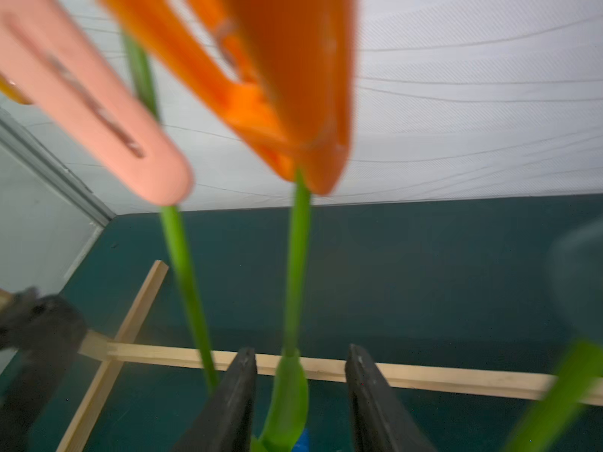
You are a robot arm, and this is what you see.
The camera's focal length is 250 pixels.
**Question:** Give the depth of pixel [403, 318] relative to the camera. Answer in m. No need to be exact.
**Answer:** About 0.33m

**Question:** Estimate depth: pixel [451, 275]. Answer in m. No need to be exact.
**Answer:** About 0.35m

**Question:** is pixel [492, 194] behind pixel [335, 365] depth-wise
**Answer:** Yes

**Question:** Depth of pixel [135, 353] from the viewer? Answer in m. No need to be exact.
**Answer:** About 0.33m

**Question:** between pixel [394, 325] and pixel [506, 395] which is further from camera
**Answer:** Pixel [394, 325]

